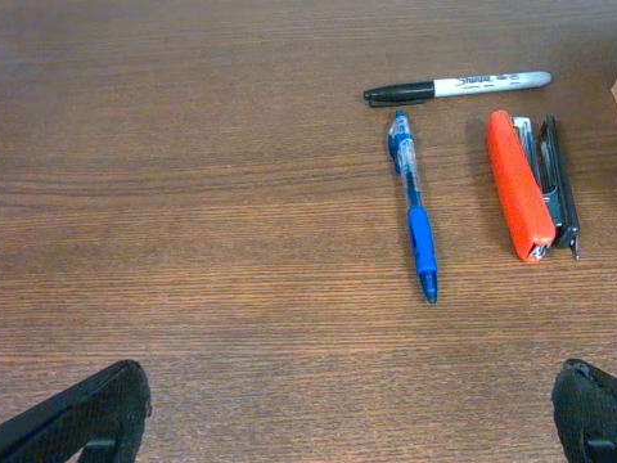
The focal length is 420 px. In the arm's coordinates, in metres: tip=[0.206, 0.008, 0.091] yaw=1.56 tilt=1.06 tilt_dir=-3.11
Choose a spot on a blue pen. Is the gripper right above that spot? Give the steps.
Blue pen: pixel (401, 145)
Where the gripper would land: (368, 446)
Error right in the image ≈ 0.023 m
Error up in the image ≈ 0.174 m
Image right, in the arm's axes = (cos(yaw), sin(yaw)) = (cos(1.56), sin(1.56)) = (0.011, 1.000)
Image up, in the arm's axes = (-sin(yaw), cos(yaw)) = (-1.000, 0.011)
Move = error right × image right + error up × image up = 0.023 × (0.011, 1.000) + 0.174 × (-1.000, 0.011) = (-0.174, 0.025) m
Goal = tip + move = (0.206, 0.008) + (-0.174, 0.025) = (0.032, 0.033) m
Length of the move = √((-0.174)² + 0.025²) = 0.176 m
Lined up (within 0.02 m)? 0.176 ≥ 0.02, so no
